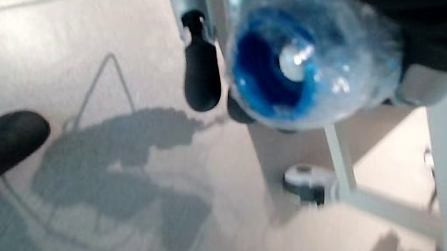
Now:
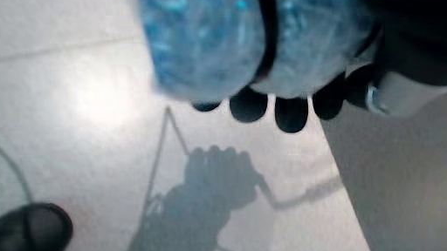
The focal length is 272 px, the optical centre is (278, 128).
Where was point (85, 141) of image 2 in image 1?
[42, 82]
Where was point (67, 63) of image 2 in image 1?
[13, 18]
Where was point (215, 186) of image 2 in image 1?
[147, 114]
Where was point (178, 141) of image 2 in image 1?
[115, 82]
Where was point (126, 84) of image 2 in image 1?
[66, 37]
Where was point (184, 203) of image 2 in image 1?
[125, 125]
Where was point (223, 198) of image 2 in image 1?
[154, 122]
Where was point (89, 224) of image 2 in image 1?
[57, 140]
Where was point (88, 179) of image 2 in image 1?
[50, 110]
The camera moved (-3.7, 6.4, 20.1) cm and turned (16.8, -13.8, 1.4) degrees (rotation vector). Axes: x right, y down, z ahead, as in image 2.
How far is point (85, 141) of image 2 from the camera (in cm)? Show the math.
In image 1: (42, 82)
Lens distortion: small
Corrected for the turn = (42, 82) rotated by (-16.8, 13.8, -1.4) degrees = (139, 168)
Disparity in x = 139 - 85 = 54 px
Pixels from centre = 139 - 278 = -139 px
Depth = (focal length * move right - pixels from centre * move ahead) / disparity = (272 * (-3.7) - (-139) * 20.1) / 54 = (-1006.4 - (-2793.9)) / 54 = 1787.5 / 54 = 33.1 cm
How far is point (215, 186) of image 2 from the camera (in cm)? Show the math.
In image 1: (147, 114)
Lens distortion: small
Corrected for the turn = (147, 114) rotated by (-16.8, 13.8, -1.4) degrees = (219, 196)
Disparity in y = 196 - 186 = 10 px
Pixels from centre = 196 - 128 = 68 px
Depth = (focal length * move down - pixels from centre * move ahead) / disparity = (272 * 6.4 - 68 * 20.1) / 10 = (1740.8 - 1366.8) / 10 = 374 / 10 = 37.4 cm
